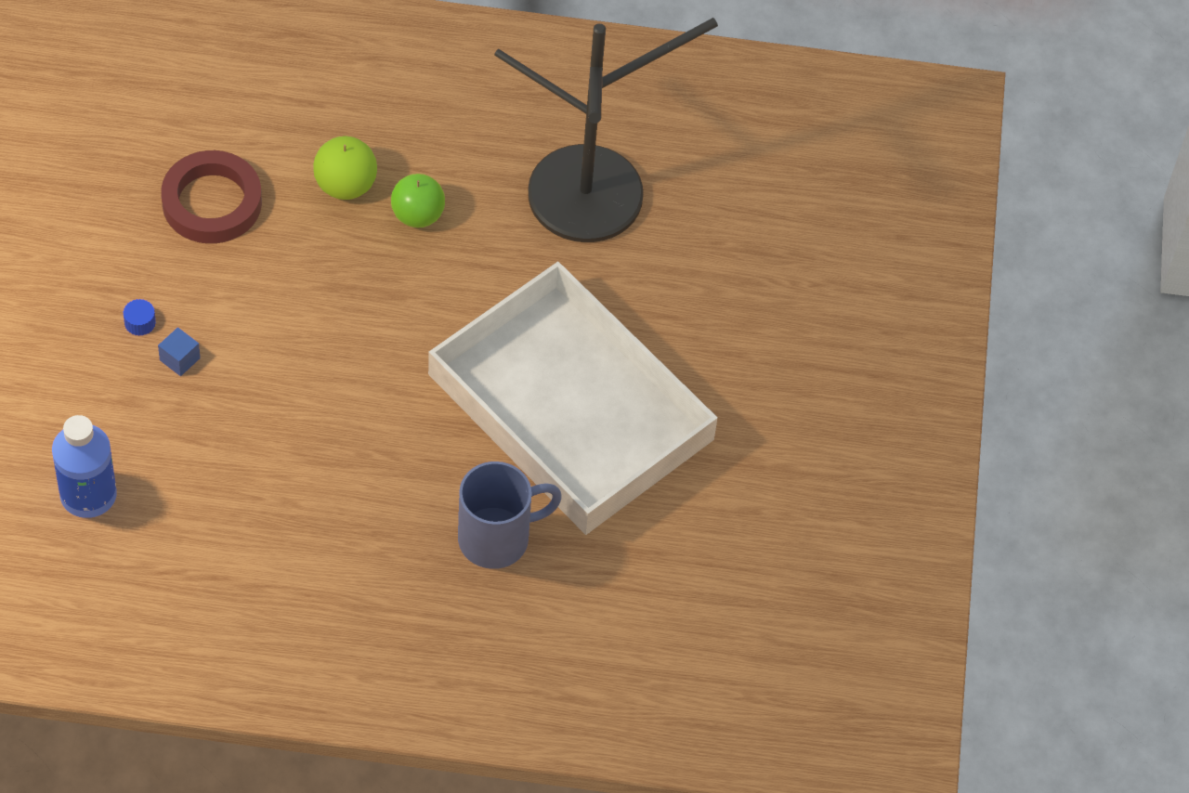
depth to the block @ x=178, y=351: 3.62m.
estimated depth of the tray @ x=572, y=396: 3.65m.
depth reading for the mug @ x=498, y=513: 3.56m.
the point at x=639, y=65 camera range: 3.61m.
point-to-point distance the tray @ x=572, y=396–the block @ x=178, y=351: 0.43m.
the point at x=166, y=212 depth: 3.73m.
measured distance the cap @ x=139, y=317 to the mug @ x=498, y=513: 0.46m.
